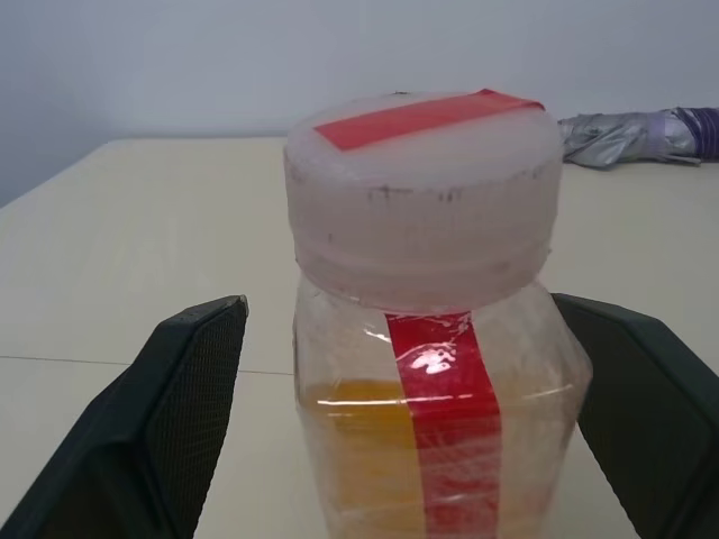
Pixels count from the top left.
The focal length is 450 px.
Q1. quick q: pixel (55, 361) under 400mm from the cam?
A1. yes

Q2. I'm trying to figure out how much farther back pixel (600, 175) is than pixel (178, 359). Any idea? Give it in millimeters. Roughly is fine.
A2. That's about 348mm.

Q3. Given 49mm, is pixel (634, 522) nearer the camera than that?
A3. no

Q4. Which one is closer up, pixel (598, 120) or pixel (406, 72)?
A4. Pixel (598, 120) is nearer.

